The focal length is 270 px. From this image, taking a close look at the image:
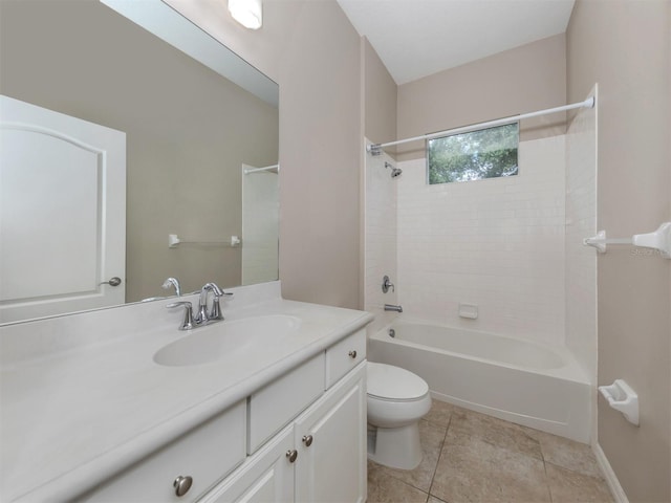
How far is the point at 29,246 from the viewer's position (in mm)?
684

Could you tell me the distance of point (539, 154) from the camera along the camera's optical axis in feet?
7.26

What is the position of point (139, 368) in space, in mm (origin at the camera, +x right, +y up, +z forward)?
(-443, -265, 616)

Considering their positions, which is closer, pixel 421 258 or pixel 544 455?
pixel 544 455

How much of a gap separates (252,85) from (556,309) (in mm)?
2593

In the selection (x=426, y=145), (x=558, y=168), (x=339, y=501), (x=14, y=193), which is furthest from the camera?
(x=426, y=145)

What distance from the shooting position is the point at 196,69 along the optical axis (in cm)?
107

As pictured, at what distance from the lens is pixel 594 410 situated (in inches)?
59.3

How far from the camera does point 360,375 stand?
3.49 feet

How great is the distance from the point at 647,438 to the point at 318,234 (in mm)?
1626

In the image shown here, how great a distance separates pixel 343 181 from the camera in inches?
75.1

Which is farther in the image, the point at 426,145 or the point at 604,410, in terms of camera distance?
the point at 426,145

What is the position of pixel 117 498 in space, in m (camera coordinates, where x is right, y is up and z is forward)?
(-0.31, -0.35, 0.39)

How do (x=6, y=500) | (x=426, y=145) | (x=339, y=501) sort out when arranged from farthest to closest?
(x=426, y=145), (x=339, y=501), (x=6, y=500)

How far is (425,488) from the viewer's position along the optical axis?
1283 millimetres

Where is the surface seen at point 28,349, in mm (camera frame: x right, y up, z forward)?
(-740, -236, 655)

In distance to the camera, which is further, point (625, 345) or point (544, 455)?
point (544, 455)

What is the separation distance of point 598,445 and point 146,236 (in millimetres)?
2371

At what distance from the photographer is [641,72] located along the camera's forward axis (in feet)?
3.42

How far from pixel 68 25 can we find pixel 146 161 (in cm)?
37

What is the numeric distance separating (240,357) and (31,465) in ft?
1.20

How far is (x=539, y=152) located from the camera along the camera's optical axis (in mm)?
2213

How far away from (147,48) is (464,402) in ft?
8.22
